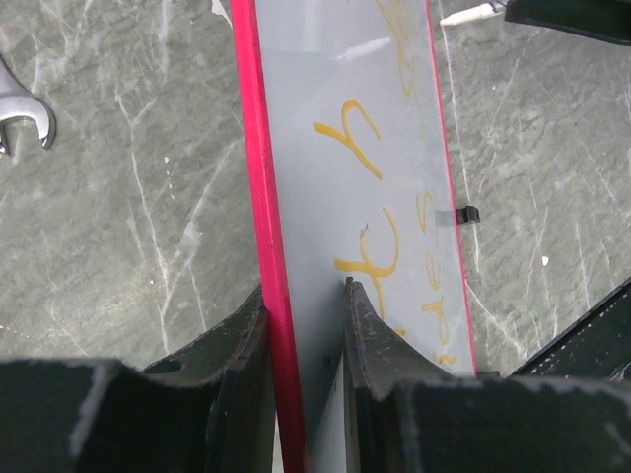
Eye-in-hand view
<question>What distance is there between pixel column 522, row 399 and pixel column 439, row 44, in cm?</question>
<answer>43.6 cm</answer>
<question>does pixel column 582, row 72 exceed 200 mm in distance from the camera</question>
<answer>yep</answer>
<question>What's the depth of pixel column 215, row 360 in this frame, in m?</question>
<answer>0.081 m</answer>
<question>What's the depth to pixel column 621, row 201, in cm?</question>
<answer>45.2 cm</answer>
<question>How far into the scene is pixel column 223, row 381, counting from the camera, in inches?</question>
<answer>2.7 in</answer>
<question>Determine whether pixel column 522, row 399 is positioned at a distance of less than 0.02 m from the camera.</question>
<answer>nope</answer>
